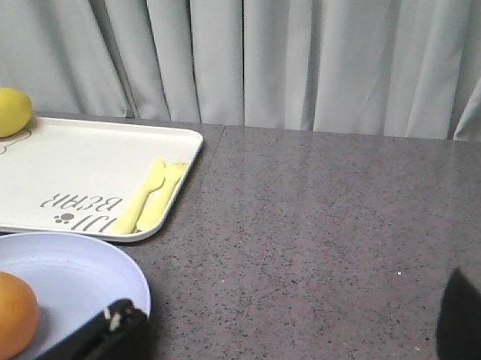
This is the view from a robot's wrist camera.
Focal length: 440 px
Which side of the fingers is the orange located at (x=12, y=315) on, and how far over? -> 0.194 metres left.
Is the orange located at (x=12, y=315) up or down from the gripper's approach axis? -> Down.
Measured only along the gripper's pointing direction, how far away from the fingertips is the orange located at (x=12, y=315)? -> Around 0.170 metres.
